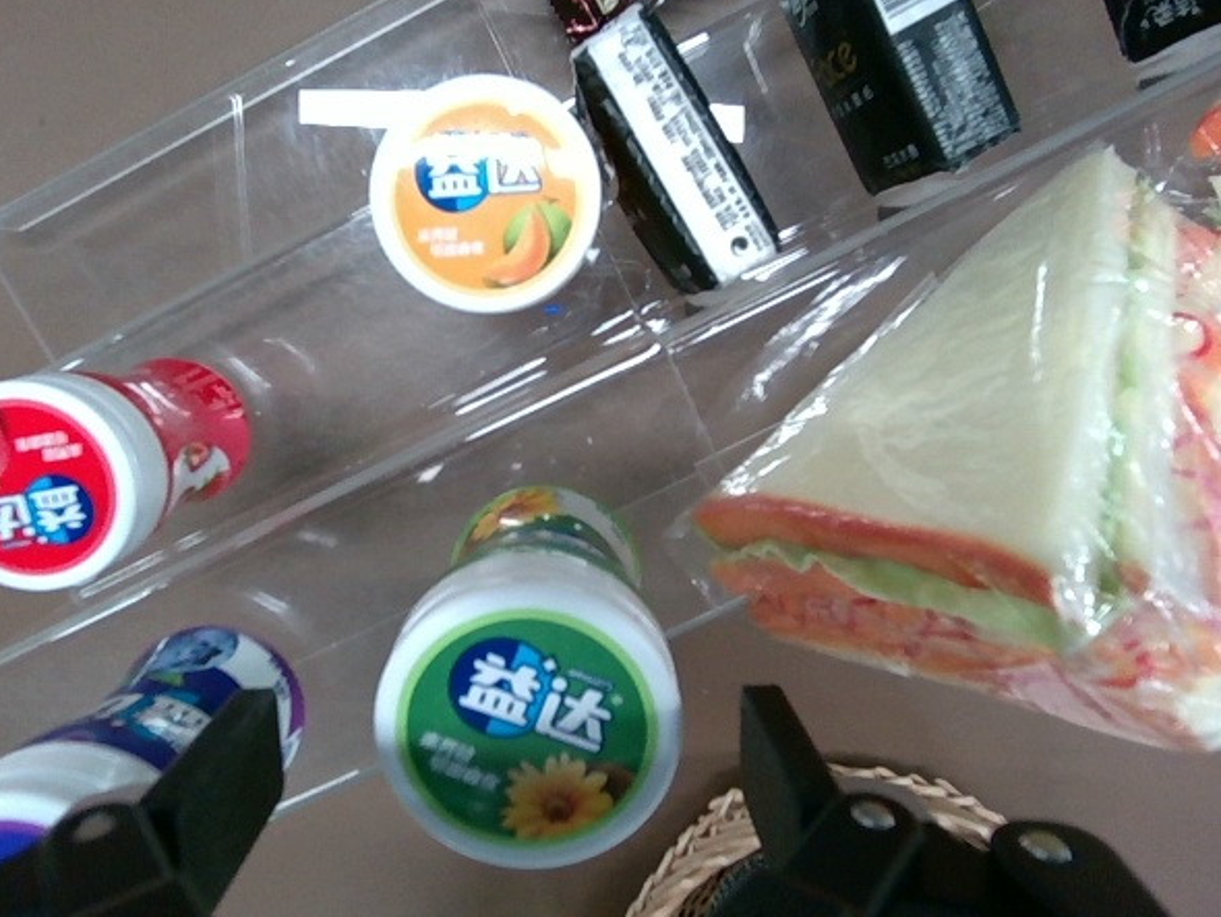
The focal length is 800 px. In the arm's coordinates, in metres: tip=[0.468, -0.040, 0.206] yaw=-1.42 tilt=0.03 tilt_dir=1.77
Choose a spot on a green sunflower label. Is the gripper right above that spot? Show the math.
Green sunflower label: pixel (530, 702)
Spot straight below the gripper: (517, 695)
Offset right in the picture ~ 0.004 m
Offset up in the picture ~ 0.006 m
Picture right, in the arm's axes = (cos(yaw), sin(yaw)) = (cos(-1.42), sin(-1.42)) = (0.150, -0.989)
Picture up, in the arm's axes = (-sin(yaw), cos(yaw)) = (0.989, 0.150)
Move = offset right * picture right + offset up * picture up = 0.004 * (0.150, -0.989) + 0.006 * (0.989, 0.150) = (0.007, -0.003) m
Goal = tip + move = (0.468, -0.040) + (0.007, -0.003) = (0.475, -0.043) m
Distance to move = sqrt(0.007**2 + (-0.003)**2) = 0.008 m
Lined up (within 0.02 m)? 0.008 < 0.02, so yes
